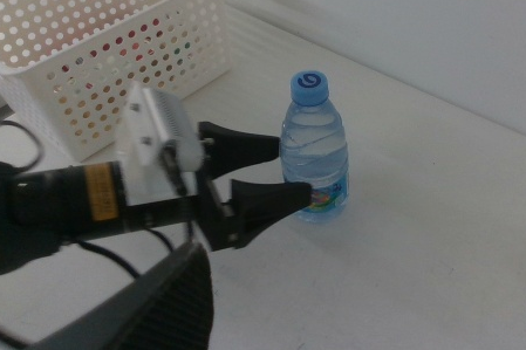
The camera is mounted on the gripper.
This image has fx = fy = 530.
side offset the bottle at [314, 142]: 0.032 m to the left.
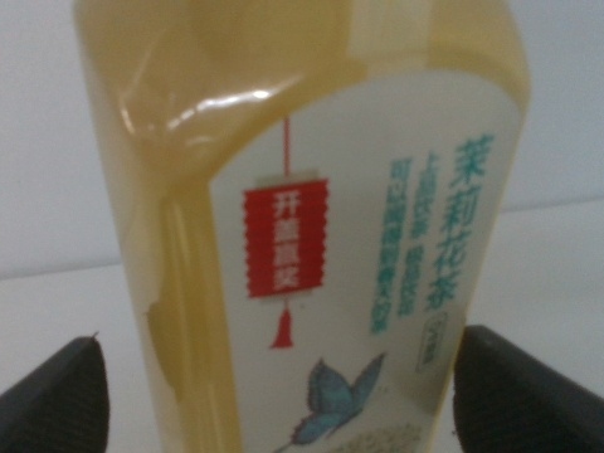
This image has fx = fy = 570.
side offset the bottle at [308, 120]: 0.008 m to the right.
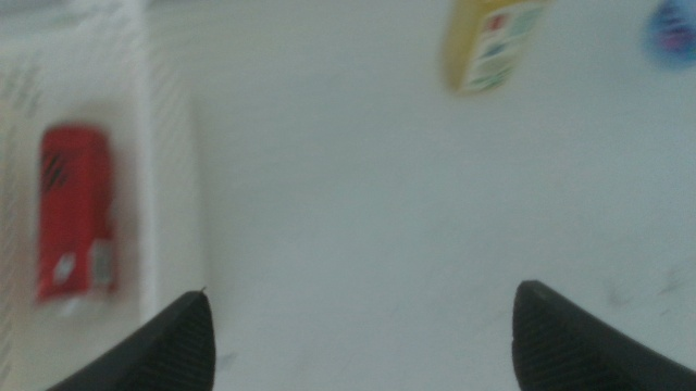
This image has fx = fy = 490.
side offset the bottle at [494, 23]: 0.102 m to the right.
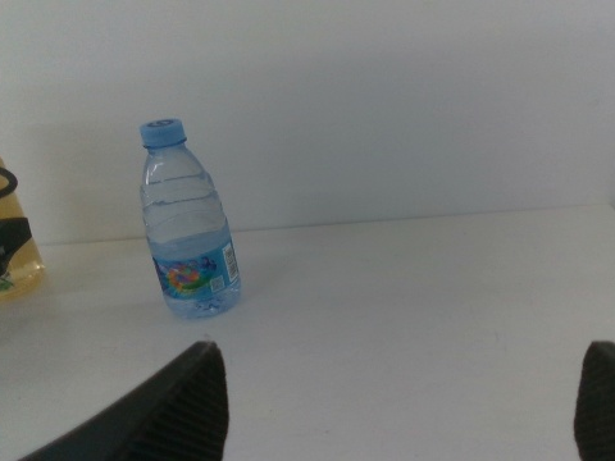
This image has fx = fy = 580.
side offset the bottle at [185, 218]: 0.158 m to the left.
